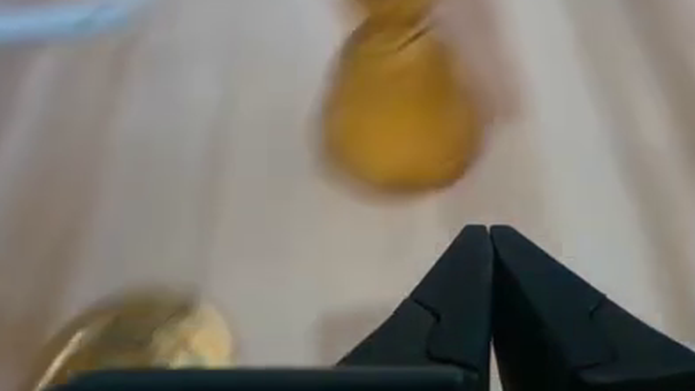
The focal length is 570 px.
Of the ribbed holder @ (391, 71) and the spot at pixel (0, 176), which lies nearer to the camera?
A. the spot at pixel (0, 176)
B. the ribbed holder @ (391, 71)
B
depth from camera for the spot at pixel (163, 209)
A. 173 millimetres
B. 249 millimetres
C. 358 millimetres
B
How far is the spot at pixel (218, 276) from me, looking through this camera?
A. 105 millimetres
B. 230 millimetres
C. 1094 millimetres
D. 501 millimetres
B
the depth at the spot at pixel (43, 275)?
A. 240 millimetres
B. 466 millimetres
A
Is the spot at pixel (260, 266) nearer than 100 millimetres to the camera or not?
A. Yes
B. No
B
From the spot at pixel (260, 266), how far is the ribbed holder @ (391, 71)?
A. 150 millimetres
B. 89 millimetres
C. 421 millimetres
D. 251 millimetres
B
